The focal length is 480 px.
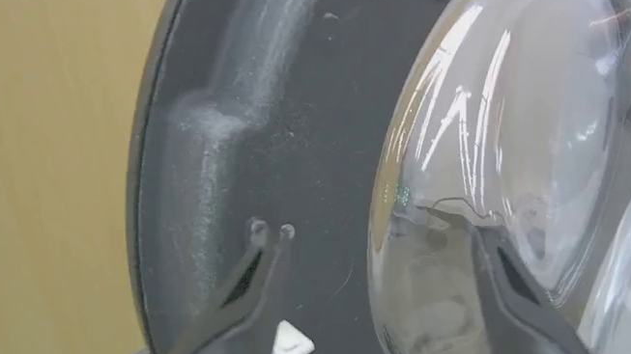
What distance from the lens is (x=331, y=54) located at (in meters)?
0.19

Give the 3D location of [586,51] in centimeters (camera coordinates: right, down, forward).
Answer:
(13.4, -6.4, 22.3)

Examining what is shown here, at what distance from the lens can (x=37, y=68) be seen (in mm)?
662

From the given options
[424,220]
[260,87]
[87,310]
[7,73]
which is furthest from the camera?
[87,310]

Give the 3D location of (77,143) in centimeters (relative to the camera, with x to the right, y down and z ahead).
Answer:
(-32.4, -4.4, 70.9)

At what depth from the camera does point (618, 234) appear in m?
0.23

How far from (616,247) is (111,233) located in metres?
0.71

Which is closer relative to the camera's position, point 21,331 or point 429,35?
point 429,35

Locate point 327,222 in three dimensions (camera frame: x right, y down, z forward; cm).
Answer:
(0.5, 2.0, 20.9)

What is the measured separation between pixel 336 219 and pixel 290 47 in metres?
0.07

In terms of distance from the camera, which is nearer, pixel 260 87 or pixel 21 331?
pixel 260 87

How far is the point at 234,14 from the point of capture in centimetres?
18.7

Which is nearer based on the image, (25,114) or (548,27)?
(548,27)

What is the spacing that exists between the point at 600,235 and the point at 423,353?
116 mm

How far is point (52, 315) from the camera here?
0.72m

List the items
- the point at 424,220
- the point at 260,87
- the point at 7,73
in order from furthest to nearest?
the point at 7,73 → the point at 424,220 → the point at 260,87

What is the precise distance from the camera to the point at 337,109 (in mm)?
201

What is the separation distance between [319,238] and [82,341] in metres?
0.69

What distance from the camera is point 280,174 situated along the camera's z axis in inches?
7.54

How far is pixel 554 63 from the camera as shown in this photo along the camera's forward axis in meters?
0.22

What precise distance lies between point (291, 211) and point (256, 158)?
2.8 cm

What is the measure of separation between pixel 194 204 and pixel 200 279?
1.07 inches

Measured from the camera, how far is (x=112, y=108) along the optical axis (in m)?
0.74
